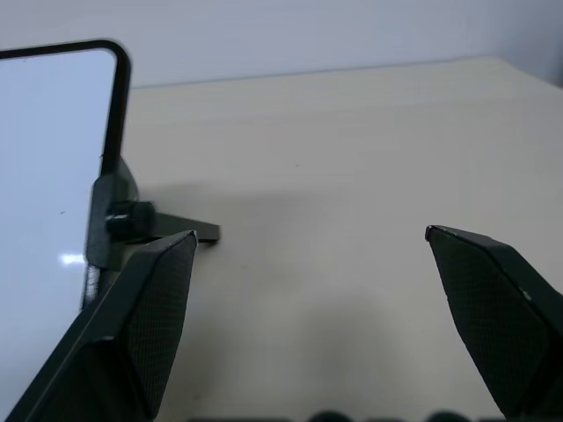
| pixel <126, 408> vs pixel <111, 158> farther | pixel <111, 158> |
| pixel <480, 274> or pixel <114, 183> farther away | pixel <114, 183> |
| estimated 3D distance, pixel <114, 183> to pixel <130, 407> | 8.7 centimeters |
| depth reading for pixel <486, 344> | 7.4 centimeters |
